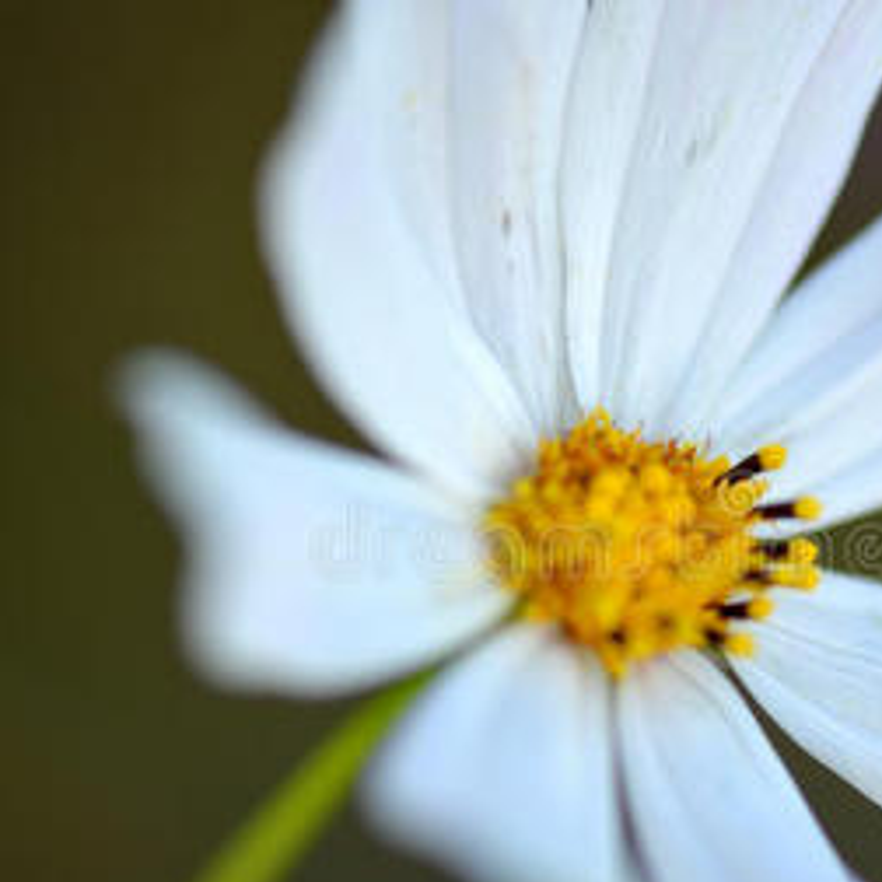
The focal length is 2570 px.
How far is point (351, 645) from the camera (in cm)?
9.0
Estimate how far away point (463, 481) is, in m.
0.102
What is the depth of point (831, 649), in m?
0.111
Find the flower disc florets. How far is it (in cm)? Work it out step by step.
Location: (645, 544)
Edge pixels: (488, 526), (813, 561)
Size in pixels = sqrt((813 - 488)**2 + (561 - 526)**2) = 327 px
Real size ~ 1.3 cm
Distance = focal length * real size / size in pixels = 2570 * 1.3 / 327 = 10.2 cm
